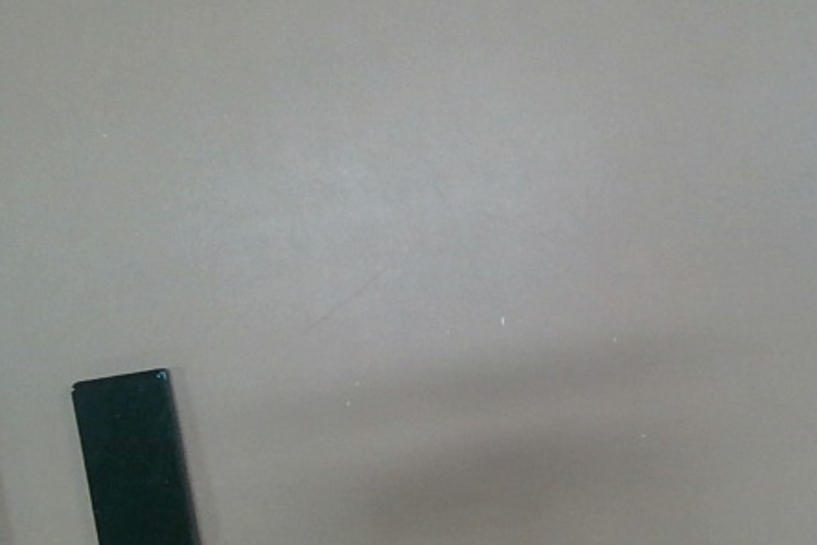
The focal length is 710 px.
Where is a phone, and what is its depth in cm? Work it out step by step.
Pixel: (126, 417)
Endpoints: (89, 484), (184, 466)
Size in the image = sqrt((184 - 89)^2 + (484 - 466)^2) = 97 px
True size: about 7.4 cm
Depth = focal length * true size / size in the image = 710 * 7.4 / 97 = 54.2 cm
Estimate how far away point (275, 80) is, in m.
0.536
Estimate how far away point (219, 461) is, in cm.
55.0
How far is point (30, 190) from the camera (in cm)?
53.1
